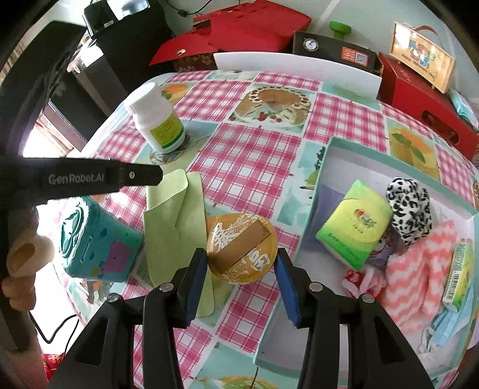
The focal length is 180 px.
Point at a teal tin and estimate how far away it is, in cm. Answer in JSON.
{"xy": [95, 239], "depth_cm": 12.9}
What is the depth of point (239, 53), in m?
0.333
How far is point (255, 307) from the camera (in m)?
0.149
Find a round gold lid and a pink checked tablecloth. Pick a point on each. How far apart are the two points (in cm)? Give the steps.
Round gold lid: at (242, 248), depth ≈ 11.6 cm
Pink checked tablecloth: at (248, 161), depth ≈ 21.8 cm
Difference across the image ≈ 8.1 cm
Depth difference = 21.8 - 11.6 = 10.2 cm
Total distance = √(difference across the image² + depth difference²) = √(8.1² + 10.2²) = 13.0 cm
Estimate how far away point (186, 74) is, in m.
0.371
